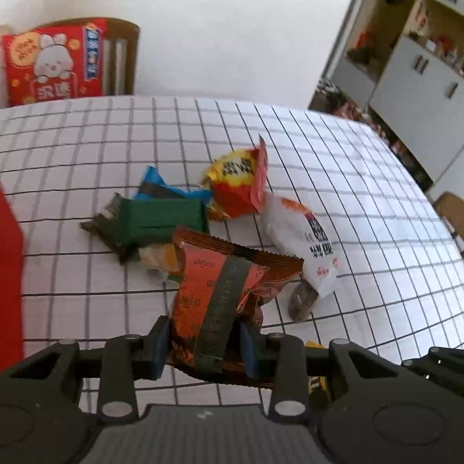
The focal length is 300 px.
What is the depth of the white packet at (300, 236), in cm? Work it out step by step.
True span ≈ 12.7 cm
Endpoints: (265, 193), (337, 282)
Apparent span = √((337 - 265)² + (282 - 193)²) = 114 px
Distance from the camera = focal length · true span / apparent span = 300 · 12.7 / 114 = 33.4 cm
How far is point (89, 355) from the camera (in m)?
0.088
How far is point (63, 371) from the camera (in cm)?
7.2
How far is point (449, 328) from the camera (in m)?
0.315
